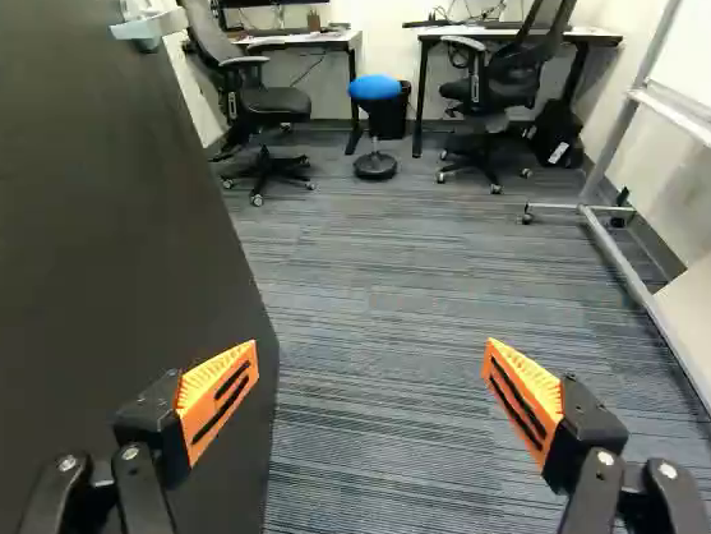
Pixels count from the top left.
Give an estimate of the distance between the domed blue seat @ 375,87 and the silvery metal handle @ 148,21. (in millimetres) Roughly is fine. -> Straight line: 1621 mm.
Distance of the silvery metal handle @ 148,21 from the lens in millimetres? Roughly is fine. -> 392 mm.
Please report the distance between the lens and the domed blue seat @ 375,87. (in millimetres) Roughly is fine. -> About 1791 mm.
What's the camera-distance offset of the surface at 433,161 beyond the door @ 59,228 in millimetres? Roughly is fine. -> About 2097 mm further away.
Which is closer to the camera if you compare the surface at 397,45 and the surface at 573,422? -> The surface at 573,422 is closer to the camera.
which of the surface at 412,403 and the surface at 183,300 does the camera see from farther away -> The surface at 412,403 is further.
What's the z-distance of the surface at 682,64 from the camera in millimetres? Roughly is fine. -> It's about 1037 mm away.
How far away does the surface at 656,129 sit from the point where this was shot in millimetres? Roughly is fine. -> That's 1498 mm.
